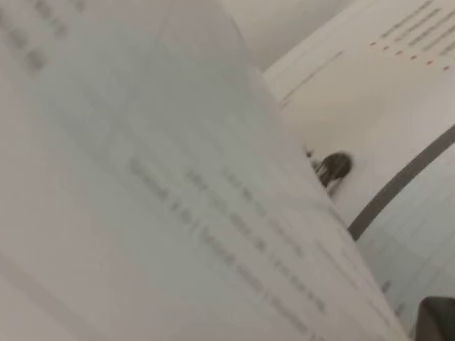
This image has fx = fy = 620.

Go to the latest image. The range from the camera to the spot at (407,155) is 269mm.
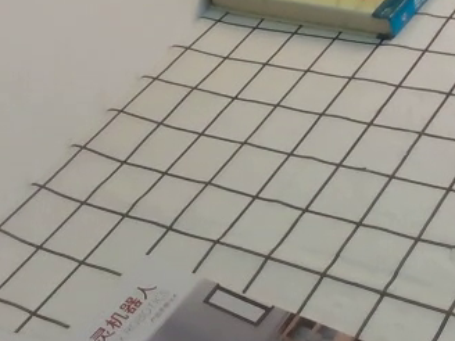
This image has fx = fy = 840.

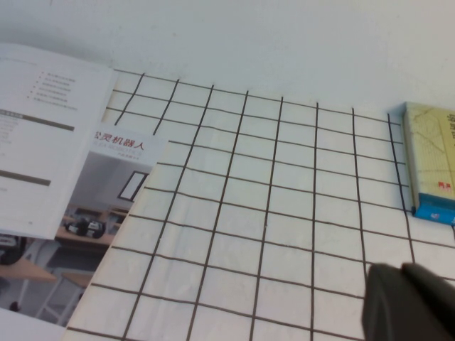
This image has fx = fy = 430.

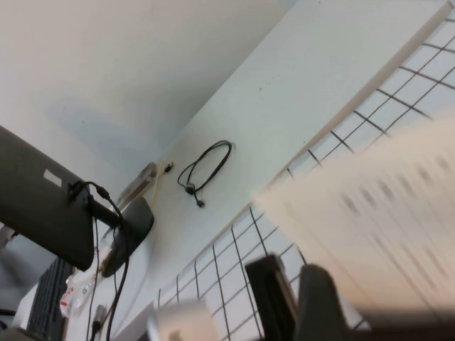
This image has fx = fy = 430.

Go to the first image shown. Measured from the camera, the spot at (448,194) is 241mm away.
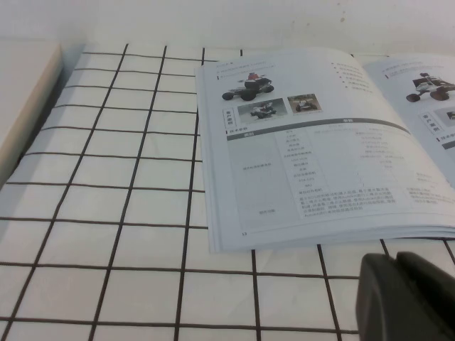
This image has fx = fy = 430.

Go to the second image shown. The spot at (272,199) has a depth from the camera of 567mm.
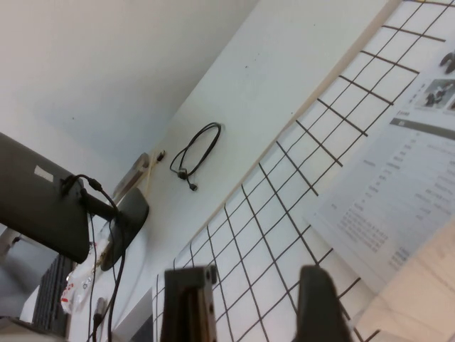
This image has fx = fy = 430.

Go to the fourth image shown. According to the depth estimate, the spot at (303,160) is 609mm from the camera.
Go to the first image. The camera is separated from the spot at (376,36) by 353mm.
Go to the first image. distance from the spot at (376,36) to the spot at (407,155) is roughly 109mm
